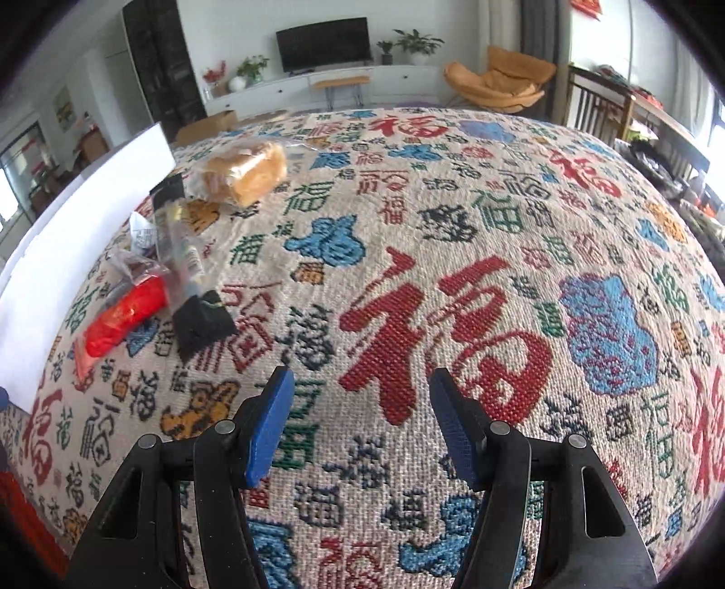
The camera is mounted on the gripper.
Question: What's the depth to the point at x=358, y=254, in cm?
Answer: Its depth is about 19.4 centimeters.

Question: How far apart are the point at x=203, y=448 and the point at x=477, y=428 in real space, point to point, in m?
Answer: Close to 0.079 meters.

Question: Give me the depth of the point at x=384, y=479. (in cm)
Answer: I'd say 10.7 centimeters.

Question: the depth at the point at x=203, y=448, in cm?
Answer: Close to 6.1 centimeters.

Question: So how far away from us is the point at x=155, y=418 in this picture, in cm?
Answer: Looks like 12.8 centimeters.

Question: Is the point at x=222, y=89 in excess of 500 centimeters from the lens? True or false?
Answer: False.

